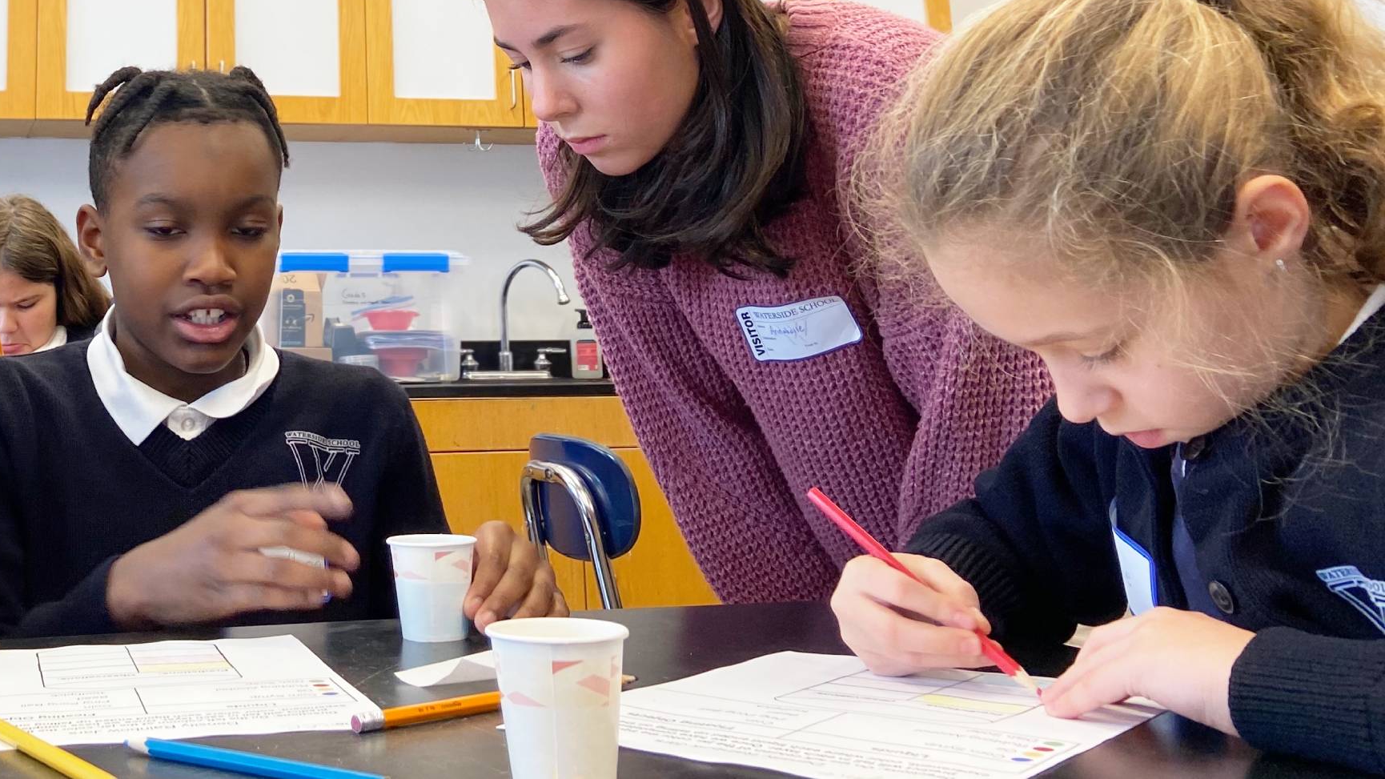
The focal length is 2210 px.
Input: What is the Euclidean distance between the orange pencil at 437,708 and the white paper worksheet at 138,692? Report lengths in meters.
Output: Straight line: 0.19 m.
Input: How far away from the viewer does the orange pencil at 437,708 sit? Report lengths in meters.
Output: About 1.23 m.
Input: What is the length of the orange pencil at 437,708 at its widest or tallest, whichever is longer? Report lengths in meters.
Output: around 0.16 m
